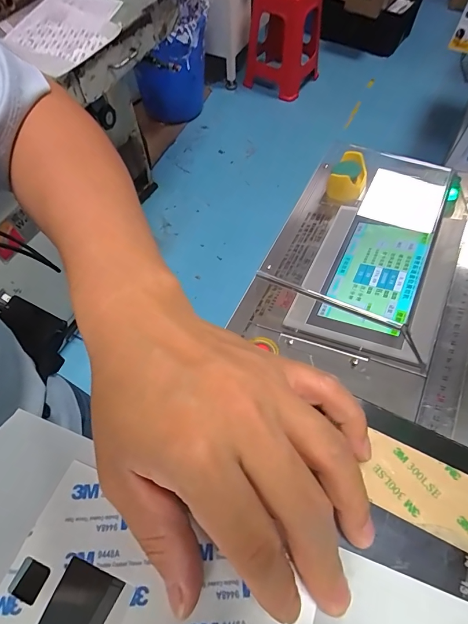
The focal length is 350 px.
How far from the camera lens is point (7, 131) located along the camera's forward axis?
0.758ft

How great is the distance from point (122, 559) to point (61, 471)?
0.05 m

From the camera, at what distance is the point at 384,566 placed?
6.01 inches

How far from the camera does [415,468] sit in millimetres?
171

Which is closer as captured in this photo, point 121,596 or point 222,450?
point 222,450

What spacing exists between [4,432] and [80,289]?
0.277ft

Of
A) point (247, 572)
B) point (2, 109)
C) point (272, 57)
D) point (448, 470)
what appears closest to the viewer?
point (247, 572)

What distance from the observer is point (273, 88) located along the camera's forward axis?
2.23 m

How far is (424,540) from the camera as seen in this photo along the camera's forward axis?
0.516 feet

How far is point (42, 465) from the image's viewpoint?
0.18 meters

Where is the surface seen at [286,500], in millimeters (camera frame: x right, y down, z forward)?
(19, 68, 129)

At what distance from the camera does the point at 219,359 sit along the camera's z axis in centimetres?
15.0

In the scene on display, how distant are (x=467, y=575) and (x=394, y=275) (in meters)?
0.30

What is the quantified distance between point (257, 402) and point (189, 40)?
6.662 ft

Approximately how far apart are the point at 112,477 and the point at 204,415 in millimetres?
49

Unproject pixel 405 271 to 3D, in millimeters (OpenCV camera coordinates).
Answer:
(192, -46, 398)

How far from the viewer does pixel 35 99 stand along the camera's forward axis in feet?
0.79

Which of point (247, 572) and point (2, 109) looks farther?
point (2, 109)

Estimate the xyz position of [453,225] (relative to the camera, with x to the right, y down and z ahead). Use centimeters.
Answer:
(26.8, -10.6, 43.2)

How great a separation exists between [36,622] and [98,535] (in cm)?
3.6

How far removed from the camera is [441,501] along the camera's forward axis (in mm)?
164

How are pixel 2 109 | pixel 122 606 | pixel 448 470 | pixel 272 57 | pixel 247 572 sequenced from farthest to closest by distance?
pixel 272 57 → pixel 2 109 → pixel 448 470 → pixel 122 606 → pixel 247 572

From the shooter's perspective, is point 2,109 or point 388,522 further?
point 2,109
